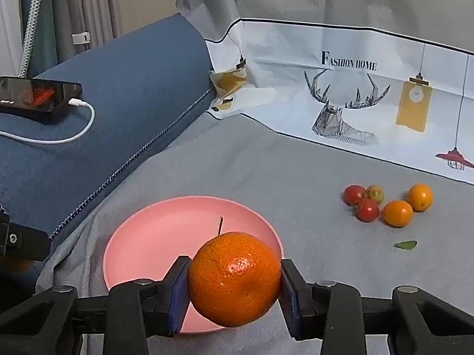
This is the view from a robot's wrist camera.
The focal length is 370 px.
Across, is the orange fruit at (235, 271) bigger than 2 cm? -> Yes.
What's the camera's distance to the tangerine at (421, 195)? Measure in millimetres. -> Roughly 472 mm from the viewpoint.
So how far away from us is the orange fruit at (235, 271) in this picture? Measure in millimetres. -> The camera is 121 mm from the orange fruit at (235, 271).
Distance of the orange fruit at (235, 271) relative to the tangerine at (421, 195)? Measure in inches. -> About 17.2 in apart.
